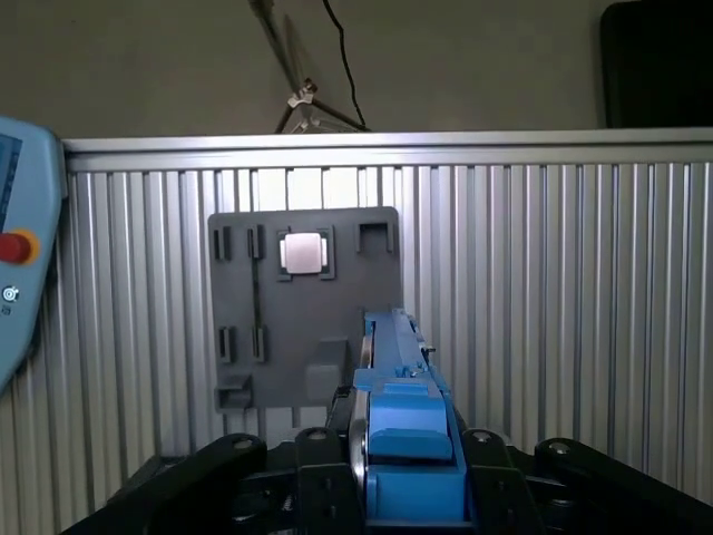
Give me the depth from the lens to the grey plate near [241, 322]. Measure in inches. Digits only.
18.8
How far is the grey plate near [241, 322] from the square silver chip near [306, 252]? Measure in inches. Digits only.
4.2
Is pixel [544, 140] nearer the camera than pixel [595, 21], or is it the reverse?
pixel [544, 140]
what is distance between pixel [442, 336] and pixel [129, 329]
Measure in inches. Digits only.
13.8
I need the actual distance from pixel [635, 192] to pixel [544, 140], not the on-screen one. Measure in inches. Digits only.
4.7
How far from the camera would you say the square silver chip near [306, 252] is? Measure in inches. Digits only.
18.2
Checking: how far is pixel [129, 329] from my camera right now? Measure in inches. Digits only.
19.1
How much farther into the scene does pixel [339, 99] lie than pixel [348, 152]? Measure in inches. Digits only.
30.9
